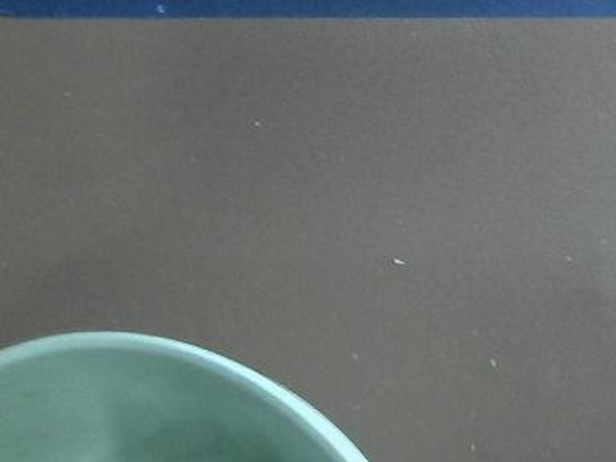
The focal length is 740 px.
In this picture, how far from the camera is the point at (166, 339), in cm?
I'd say 21.9 centimeters.
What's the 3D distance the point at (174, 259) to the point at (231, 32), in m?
~0.072 meters
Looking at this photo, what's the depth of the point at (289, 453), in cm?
20.2 centimeters from the camera.
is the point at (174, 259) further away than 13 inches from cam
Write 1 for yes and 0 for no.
0
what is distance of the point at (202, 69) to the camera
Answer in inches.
Depth: 9.2 inches.
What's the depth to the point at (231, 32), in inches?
Close to 9.2 inches.
